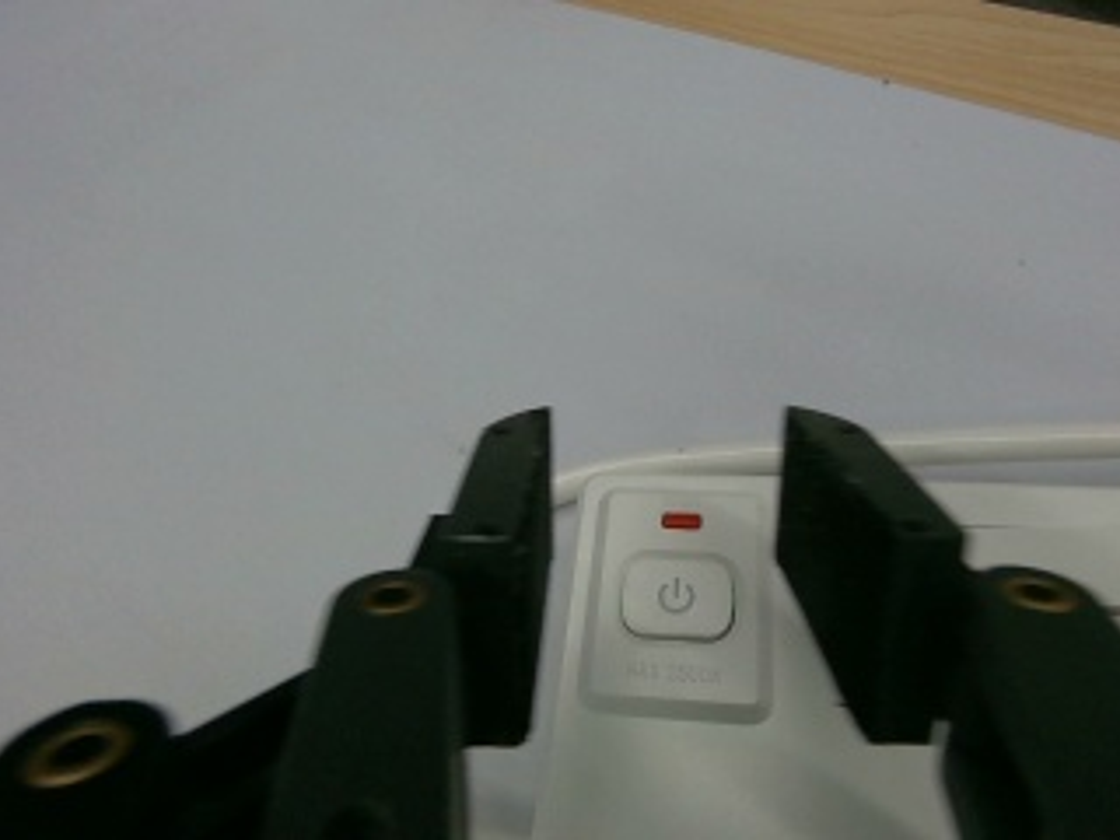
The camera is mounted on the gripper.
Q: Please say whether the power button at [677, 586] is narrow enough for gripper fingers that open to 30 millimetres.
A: yes
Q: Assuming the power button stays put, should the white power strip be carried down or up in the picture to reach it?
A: up
